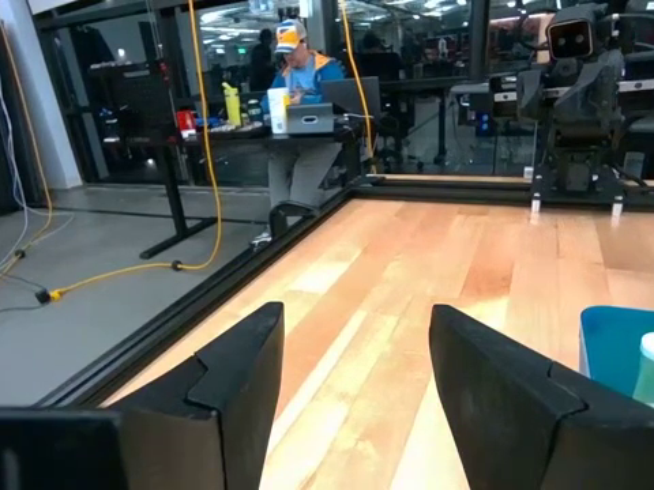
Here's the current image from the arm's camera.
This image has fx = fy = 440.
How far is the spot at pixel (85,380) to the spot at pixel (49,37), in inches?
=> approx. 183.7 inches
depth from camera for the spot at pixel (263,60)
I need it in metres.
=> approx. 3.096 metres
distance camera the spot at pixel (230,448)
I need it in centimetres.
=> approx. 6.6 centimetres
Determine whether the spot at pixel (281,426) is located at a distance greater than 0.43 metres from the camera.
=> no
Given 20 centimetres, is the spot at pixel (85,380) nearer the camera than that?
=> no
